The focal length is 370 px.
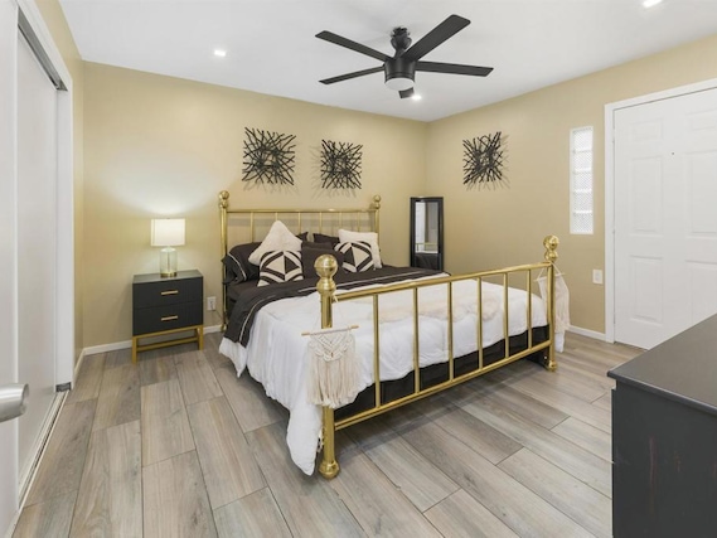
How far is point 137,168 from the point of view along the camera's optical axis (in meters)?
3.42

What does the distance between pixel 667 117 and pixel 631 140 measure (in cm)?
28

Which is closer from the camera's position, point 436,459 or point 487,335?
point 436,459

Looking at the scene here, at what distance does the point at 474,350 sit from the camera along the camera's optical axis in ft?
7.72

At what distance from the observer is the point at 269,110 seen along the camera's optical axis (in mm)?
3989

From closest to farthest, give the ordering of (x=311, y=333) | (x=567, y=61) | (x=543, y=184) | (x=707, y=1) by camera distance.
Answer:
(x=311, y=333), (x=707, y=1), (x=567, y=61), (x=543, y=184)

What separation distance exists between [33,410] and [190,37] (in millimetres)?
2589

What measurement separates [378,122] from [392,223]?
1.30 meters

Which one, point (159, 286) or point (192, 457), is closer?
point (192, 457)

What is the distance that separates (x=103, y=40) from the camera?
2.84m

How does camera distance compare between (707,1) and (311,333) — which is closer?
(311,333)

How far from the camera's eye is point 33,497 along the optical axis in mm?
1635

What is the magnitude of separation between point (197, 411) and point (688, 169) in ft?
13.1

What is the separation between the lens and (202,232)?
374cm

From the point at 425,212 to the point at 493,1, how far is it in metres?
2.89

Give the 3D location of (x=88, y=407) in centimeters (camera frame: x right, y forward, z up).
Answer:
(-169, 241, -87)

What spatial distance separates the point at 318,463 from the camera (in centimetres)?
183

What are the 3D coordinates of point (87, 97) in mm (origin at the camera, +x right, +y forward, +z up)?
(-2256, 3199, 1430)

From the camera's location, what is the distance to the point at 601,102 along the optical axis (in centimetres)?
331

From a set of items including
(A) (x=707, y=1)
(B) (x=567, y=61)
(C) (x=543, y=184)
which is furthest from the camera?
(C) (x=543, y=184)

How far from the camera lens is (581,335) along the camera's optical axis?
11.8ft

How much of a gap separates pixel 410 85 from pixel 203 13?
1424 mm

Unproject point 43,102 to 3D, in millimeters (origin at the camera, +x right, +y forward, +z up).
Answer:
(-1779, 2179, 941)
